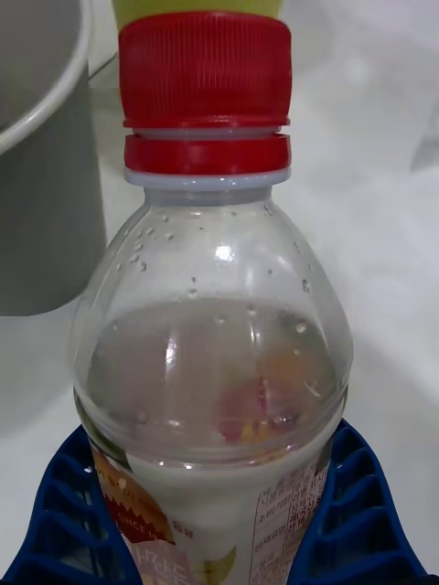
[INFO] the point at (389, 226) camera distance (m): 0.441
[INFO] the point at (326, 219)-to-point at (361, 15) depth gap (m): 0.135
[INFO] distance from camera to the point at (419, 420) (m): 0.366
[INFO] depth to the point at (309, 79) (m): 0.503
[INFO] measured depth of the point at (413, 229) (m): 0.446
